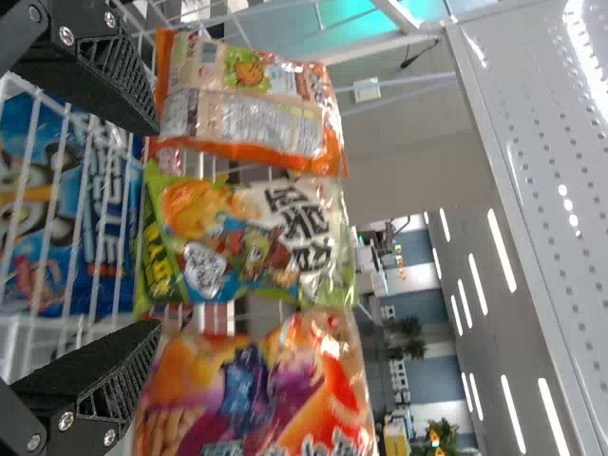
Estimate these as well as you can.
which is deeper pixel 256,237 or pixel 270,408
pixel 256,237
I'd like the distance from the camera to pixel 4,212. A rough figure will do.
363 mm
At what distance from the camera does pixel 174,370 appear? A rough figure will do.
301 mm
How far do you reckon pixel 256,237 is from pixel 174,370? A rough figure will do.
134 mm
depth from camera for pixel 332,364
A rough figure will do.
329 mm
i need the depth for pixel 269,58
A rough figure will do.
434 mm
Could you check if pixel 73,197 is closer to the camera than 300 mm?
no
